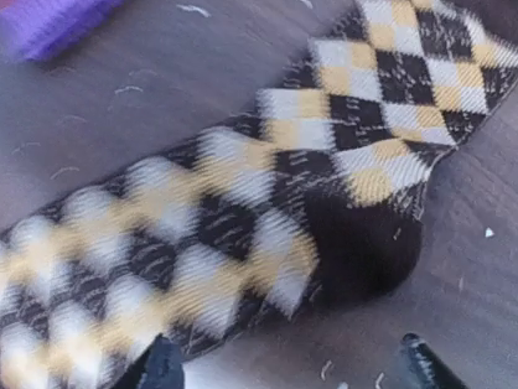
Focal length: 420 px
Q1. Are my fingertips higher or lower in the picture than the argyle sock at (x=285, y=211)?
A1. lower

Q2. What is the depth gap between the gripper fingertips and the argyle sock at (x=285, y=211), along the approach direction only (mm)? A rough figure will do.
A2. 68 mm

